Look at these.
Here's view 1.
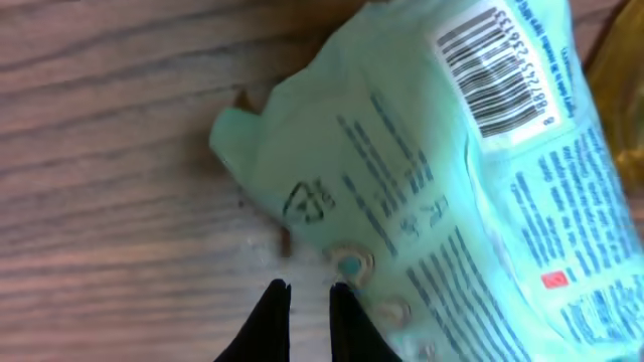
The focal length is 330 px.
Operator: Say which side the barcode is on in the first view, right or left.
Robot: Right
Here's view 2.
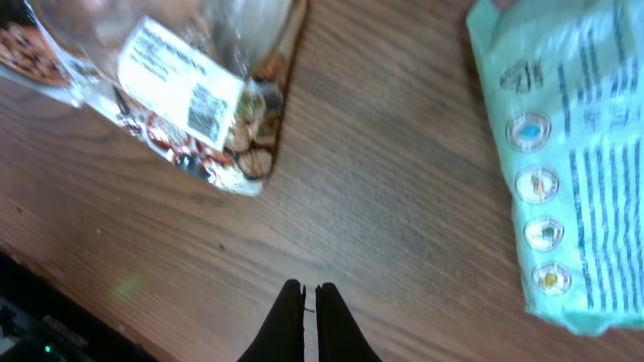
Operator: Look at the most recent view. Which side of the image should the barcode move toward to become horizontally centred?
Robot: Right
